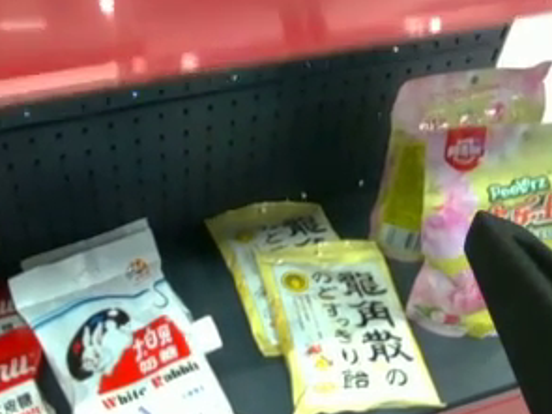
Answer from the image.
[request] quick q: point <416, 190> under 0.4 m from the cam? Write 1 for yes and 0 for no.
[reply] 0
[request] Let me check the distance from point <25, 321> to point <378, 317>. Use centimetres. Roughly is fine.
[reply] 33 cm or so.
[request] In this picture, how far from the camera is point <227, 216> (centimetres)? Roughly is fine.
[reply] 69 cm.
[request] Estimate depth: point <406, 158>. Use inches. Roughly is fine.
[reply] Close to 23 in.
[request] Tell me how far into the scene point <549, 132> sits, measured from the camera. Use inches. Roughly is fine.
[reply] Maybe 22 in.
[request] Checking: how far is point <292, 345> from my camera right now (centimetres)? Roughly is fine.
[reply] It's 56 cm away.
